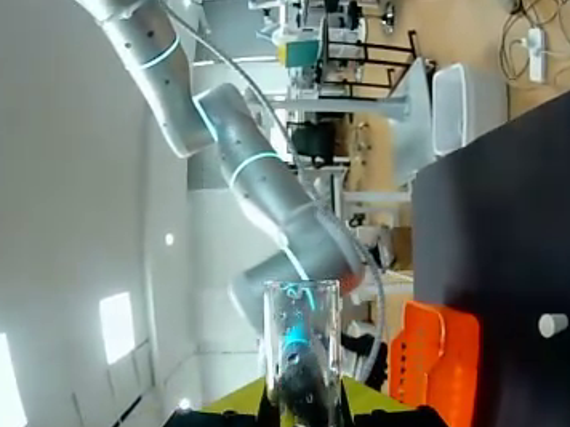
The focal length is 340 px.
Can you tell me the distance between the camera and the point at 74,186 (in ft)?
7.807

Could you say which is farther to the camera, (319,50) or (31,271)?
(319,50)

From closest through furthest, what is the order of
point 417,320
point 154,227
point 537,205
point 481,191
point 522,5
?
point 537,205, point 481,191, point 417,320, point 522,5, point 154,227

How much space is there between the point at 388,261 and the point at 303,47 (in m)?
1.669

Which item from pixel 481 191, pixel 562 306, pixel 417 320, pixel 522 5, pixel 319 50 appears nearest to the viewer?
pixel 562 306

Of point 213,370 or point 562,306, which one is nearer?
point 562,306

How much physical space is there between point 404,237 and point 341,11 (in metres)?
2.658

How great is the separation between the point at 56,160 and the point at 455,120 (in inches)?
103.22

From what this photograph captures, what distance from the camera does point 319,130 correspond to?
3.886 metres

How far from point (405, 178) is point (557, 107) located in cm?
224.4

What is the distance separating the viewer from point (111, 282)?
2.899 meters

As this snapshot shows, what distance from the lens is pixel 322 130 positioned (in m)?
3.871

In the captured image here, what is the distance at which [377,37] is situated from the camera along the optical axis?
10.528ft

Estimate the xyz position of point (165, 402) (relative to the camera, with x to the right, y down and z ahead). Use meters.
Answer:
(-1.495, 2.254, 3.503)

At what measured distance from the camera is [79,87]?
237.1 centimetres

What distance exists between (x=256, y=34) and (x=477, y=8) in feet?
15.546

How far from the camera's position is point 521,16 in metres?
1.024

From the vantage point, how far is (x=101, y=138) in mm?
2842

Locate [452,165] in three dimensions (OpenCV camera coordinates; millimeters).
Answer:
(256, -80, 478)

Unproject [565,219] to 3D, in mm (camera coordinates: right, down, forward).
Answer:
(261, -3, 238)

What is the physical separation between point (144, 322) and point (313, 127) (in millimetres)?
3004

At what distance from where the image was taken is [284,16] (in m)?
4.124
